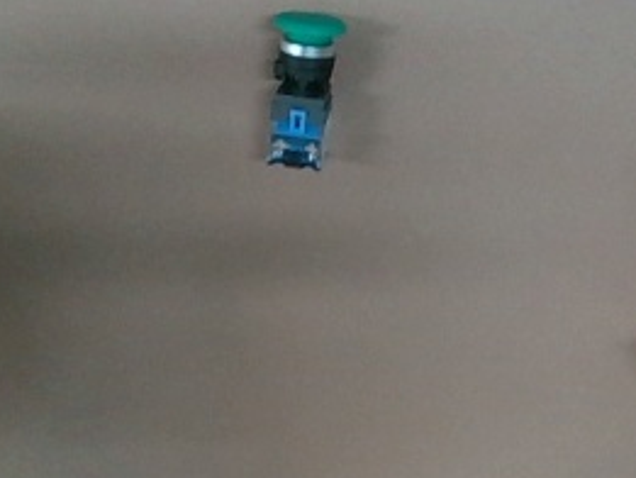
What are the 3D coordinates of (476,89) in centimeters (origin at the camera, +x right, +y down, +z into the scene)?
(8.8, -8.3, 51.8)

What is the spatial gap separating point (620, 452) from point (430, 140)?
0.234 metres

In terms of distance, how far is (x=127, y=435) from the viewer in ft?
2.020

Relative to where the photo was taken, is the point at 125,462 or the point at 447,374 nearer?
the point at 447,374

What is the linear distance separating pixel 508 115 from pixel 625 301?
13.3 cm

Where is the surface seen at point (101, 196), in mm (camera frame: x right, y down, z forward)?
(-125, -25, 566)

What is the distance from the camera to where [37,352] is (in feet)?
1.982

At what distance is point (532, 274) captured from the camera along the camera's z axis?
54.8 centimetres

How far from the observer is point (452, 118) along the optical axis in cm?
52.5

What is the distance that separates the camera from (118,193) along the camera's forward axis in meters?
0.564

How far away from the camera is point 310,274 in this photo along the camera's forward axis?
22.26 inches

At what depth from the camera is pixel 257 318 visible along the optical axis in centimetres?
57.9

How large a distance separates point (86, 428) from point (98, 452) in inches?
0.73

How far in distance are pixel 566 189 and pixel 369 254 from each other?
0.121 m

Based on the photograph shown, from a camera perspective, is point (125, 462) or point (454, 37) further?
point (125, 462)

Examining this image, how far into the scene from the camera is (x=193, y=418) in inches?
23.87

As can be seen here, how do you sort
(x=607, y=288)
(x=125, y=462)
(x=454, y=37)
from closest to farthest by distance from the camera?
1. (x=454, y=37)
2. (x=607, y=288)
3. (x=125, y=462)

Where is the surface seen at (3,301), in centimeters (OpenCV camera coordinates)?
(-19.1, 3.9, 59.5)

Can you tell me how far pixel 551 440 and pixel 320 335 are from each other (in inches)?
6.33

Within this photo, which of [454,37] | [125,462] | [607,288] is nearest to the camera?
[454,37]

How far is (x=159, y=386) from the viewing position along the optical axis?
60.2cm

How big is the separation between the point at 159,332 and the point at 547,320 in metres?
0.237
